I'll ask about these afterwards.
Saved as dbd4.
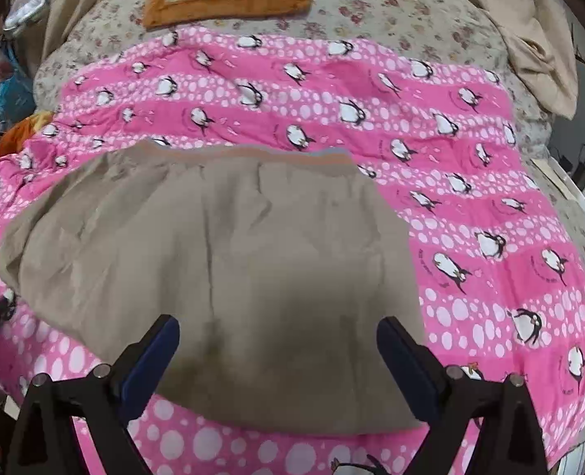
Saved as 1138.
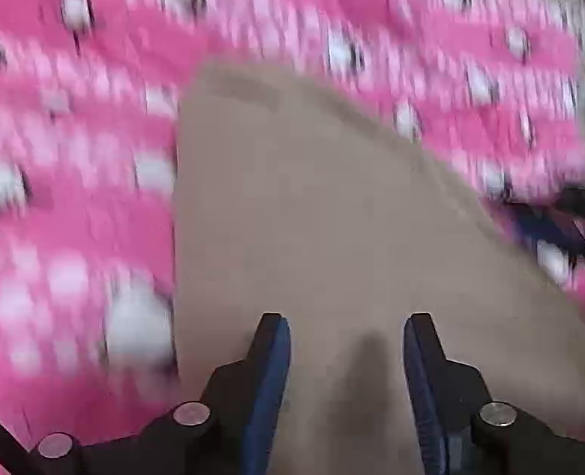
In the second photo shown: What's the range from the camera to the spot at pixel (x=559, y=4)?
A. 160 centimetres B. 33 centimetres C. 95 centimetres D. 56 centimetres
D. 56 centimetres
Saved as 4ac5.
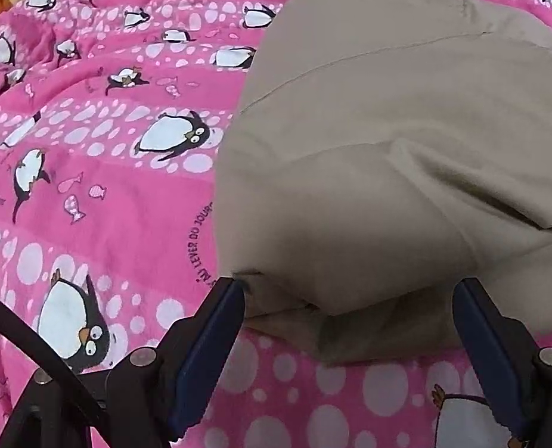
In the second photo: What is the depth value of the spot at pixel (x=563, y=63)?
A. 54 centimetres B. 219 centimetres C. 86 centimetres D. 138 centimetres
A. 54 centimetres
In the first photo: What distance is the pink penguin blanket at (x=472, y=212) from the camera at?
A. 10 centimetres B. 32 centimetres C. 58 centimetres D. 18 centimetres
B. 32 centimetres
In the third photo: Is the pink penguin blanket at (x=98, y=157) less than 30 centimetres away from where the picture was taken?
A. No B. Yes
B. Yes
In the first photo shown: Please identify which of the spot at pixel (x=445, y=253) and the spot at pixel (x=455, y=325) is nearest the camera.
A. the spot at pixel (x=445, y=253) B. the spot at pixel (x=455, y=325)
B. the spot at pixel (x=455, y=325)
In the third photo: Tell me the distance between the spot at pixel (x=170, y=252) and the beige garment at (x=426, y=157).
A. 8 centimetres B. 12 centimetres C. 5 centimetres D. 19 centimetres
B. 12 centimetres
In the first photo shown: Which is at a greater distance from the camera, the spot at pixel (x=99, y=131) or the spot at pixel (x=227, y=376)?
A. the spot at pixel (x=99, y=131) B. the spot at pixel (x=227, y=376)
A. the spot at pixel (x=99, y=131)
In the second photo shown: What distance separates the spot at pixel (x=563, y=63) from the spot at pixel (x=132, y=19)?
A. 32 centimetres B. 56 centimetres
B. 56 centimetres
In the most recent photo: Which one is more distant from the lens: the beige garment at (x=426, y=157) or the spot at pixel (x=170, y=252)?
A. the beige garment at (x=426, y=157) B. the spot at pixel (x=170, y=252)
B. the spot at pixel (x=170, y=252)
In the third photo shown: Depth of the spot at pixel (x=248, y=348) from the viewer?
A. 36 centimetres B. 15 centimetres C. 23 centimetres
B. 15 centimetres
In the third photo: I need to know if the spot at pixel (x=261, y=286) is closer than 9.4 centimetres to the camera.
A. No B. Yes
A. No
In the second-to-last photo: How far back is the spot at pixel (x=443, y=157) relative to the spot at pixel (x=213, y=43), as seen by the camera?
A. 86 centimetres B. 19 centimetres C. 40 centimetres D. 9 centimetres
D. 9 centimetres
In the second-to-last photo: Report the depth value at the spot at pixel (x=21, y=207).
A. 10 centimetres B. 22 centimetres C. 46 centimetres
B. 22 centimetres
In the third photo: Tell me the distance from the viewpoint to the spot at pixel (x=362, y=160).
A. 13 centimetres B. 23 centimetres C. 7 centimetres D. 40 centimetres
A. 13 centimetres
